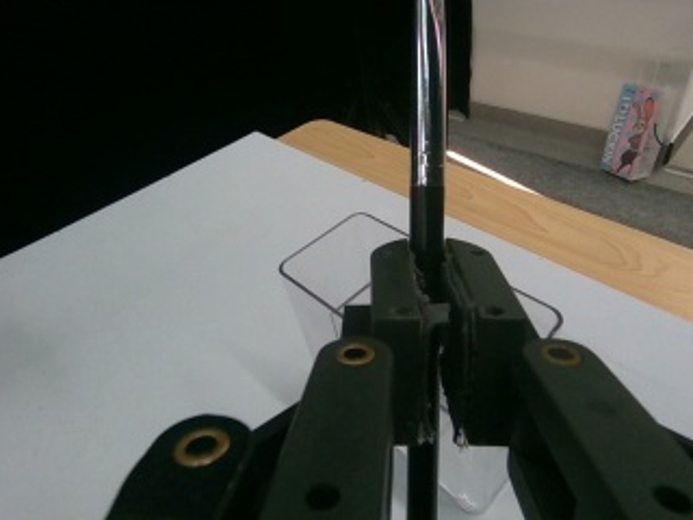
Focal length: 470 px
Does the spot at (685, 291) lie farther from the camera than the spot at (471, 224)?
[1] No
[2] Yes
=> 1
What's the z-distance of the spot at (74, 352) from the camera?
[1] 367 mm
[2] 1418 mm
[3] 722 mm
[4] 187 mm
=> 1
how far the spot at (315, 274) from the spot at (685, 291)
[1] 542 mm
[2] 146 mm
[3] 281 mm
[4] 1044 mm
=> 3
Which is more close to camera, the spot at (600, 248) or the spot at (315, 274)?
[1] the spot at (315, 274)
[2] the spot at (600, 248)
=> 1
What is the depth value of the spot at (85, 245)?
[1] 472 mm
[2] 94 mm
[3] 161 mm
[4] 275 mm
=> 1
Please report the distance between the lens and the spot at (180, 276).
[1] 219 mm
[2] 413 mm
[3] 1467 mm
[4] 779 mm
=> 2
